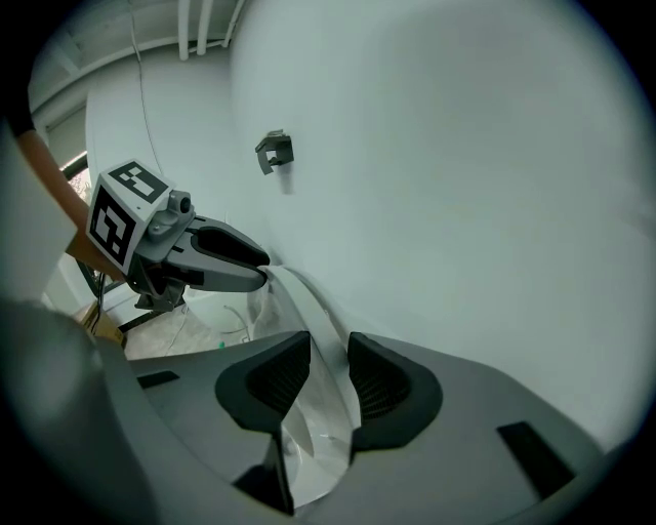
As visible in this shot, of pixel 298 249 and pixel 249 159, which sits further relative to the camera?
pixel 249 159

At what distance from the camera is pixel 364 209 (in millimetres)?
395

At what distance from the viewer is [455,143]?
7.00 inches

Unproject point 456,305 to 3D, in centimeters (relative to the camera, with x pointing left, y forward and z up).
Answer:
(-28.2, 28.2, -9.9)

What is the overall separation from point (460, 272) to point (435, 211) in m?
0.131

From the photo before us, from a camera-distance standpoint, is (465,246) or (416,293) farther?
(416,293)

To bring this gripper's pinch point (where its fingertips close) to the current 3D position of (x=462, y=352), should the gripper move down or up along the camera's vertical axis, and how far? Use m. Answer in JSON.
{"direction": "down", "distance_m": 0.181}

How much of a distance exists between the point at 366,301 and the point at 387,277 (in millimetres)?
158

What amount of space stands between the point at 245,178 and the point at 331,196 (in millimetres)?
1187

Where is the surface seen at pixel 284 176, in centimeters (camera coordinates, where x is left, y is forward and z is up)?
(20.9, 66.4, 39.2)

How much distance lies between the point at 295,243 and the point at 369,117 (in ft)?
2.202

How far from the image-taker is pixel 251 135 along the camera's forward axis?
786 millimetres

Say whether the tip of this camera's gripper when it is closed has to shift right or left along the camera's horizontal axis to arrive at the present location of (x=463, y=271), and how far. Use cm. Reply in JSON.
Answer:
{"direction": "right", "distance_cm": 27.2}

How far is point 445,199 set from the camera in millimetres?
235

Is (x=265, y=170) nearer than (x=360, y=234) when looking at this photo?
No

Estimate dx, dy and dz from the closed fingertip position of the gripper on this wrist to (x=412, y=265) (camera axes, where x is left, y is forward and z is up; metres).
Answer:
(-0.205, 0.237, 0.042)

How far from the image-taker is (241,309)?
2.996 ft

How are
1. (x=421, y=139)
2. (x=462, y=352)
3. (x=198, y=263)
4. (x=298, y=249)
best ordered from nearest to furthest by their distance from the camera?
1. (x=198, y=263)
2. (x=421, y=139)
3. (x=462, y=352)
4. (x=298, y=249)

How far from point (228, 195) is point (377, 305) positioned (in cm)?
160.4

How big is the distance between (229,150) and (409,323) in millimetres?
1856

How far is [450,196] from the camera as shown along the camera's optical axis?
0.225 metres

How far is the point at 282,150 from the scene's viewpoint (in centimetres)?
52.5

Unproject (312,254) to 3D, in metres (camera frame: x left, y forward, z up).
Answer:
(0.081, 0.733, 0.027)

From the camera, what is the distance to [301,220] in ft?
2.260

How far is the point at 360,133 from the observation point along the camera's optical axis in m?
0.305

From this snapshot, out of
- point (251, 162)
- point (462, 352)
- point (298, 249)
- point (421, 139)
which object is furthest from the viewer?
point (251, 162)

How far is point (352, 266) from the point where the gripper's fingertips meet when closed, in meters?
0.433
